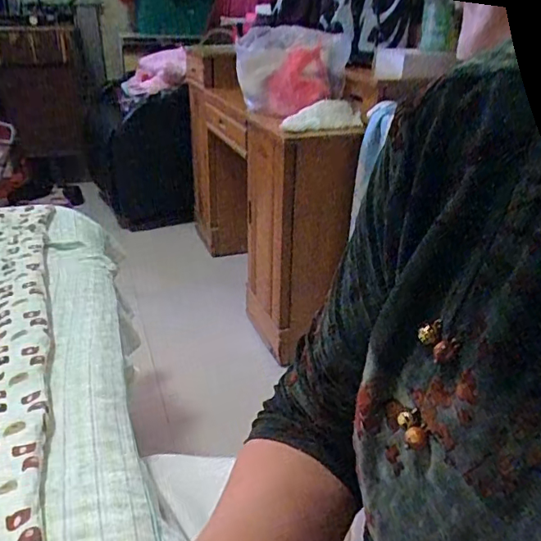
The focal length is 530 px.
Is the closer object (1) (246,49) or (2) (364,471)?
(2) (364,471)

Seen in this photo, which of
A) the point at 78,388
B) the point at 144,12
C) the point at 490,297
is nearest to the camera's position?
the point at 490,297

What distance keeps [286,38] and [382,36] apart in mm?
234

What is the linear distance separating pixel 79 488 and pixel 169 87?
1615mm

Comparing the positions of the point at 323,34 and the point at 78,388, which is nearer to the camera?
the point at 78,388

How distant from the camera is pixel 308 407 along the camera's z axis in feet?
1.099

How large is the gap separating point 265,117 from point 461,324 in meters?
1.104

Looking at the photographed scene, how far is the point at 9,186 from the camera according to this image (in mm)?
2357

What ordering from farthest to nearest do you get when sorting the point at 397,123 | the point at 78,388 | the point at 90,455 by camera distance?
the point at 78,388 > the point at 90,455 > the point at 397,123

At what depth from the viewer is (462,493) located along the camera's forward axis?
218 millimetres

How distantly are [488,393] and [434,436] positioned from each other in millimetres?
33

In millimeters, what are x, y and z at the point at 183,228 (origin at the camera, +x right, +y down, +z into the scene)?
(-345, -167, 2082)

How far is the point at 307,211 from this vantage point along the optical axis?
4.031 ft

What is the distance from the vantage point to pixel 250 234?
1416 mm

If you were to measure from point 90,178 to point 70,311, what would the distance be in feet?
6.804

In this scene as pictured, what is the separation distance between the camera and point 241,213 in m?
1.923

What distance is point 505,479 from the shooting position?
209 mm

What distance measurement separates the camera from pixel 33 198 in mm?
2578

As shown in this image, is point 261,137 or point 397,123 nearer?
point 397,123

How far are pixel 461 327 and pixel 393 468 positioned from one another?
0.253ft

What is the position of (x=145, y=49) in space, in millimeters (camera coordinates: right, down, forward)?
(-548, -969, 2308)

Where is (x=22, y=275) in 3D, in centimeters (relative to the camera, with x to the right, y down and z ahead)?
(-32.8, 0.6, 69.7)

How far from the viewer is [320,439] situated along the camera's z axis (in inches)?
12.91
